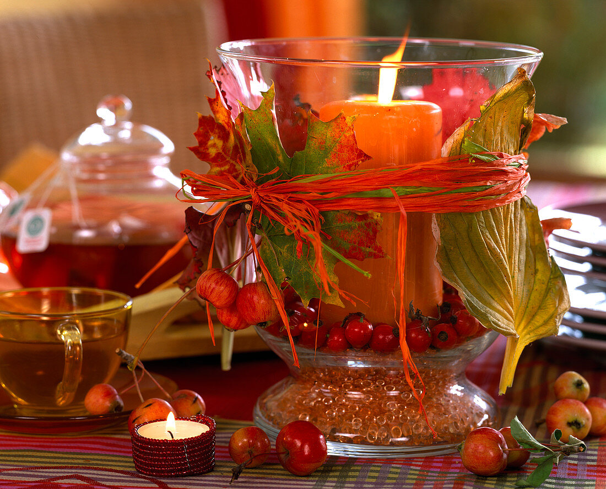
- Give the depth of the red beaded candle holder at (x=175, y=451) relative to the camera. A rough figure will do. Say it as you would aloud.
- Five hundred twenty-nine millimetres
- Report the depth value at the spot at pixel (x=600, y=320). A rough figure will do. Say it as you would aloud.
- Seven hundred four millimetres
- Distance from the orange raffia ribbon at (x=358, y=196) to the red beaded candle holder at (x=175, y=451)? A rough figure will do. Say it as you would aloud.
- One hundred fifty millimetres
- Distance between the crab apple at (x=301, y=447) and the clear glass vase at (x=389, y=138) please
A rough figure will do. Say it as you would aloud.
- One hundred fifty-six millimetres
